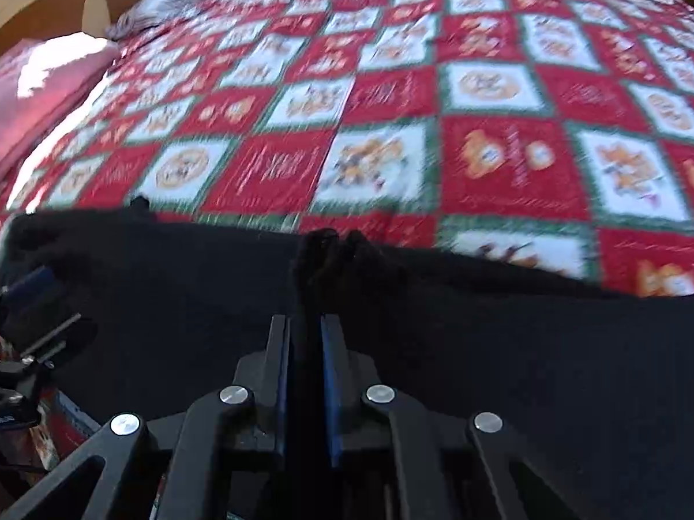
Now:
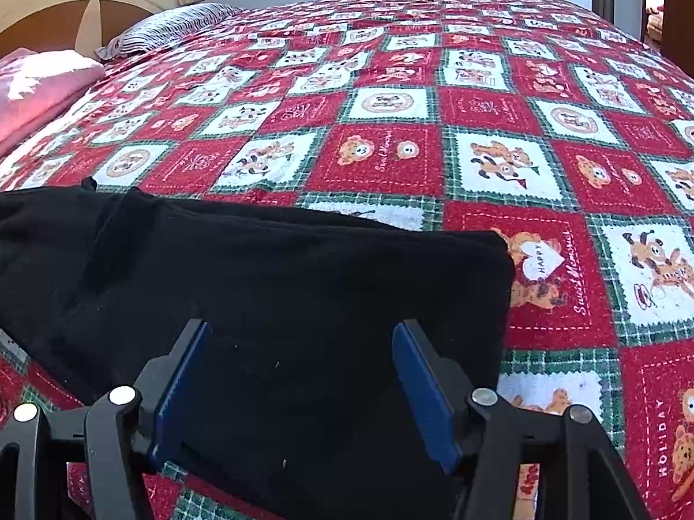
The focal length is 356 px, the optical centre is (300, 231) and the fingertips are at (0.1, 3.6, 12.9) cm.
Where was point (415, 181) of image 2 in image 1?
[560, 202]
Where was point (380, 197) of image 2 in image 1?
[533, 224]
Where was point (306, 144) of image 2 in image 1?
[417, 142]
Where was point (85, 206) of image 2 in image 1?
[157, 241]
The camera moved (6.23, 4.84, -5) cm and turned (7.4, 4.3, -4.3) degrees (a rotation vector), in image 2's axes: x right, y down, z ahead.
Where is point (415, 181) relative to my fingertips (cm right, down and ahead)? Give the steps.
In image 1: (560, 202)
Lens distortion: too large to triangulate
Estimated depth ≈ 22.6 cm
Right of the camera ≈ 7.6 cm
Down from the camera ≈ -3.3 cm
From the fingertips = (right, down, depth) − fingertips = (7.6, -3.3, 22.6) − (0.1, 3.6, 12.9) = (7.5, -6.9, 9.7) cm
Between the fingers? no
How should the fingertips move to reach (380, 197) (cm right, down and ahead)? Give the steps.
In image 1: (533, 224)
Lens distortion: too large to triangulate
Estimated depth ≈ 22.1 cm
Right of the camera ≈ 5.1 cm
Down from the camera ≈ -2.2 cm
From the fingertips = (right, down, depth) − fingertips = (5.1, -2.2, 22.1) − (0.1, 3.6, 12.9) = (5.0, -5.8, 9.2) cm
Between the fingers? no
